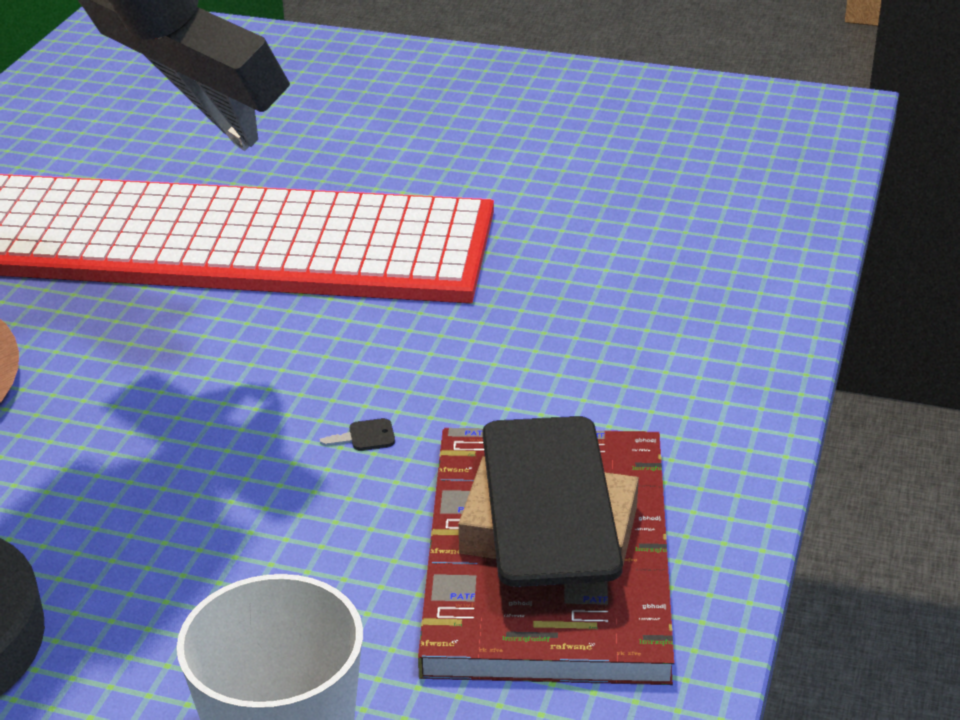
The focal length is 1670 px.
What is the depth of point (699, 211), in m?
1.306
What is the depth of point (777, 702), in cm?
174.1
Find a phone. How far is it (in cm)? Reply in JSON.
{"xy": [550, 502], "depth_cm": 94.9}
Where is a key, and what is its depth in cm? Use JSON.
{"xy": [365, 435], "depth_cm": 107.6}
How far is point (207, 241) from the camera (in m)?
1.248
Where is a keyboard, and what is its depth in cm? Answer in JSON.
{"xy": [243, 238], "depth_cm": 125.6}
